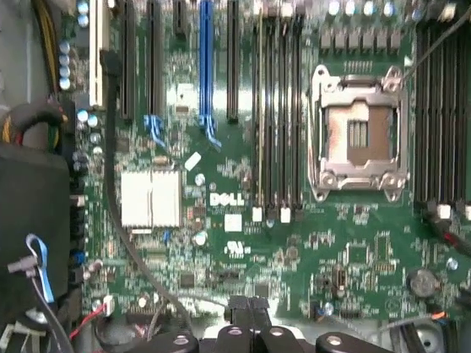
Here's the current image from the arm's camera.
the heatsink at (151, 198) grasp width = 4.5 cm
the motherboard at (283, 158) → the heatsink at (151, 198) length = 10.5 cm
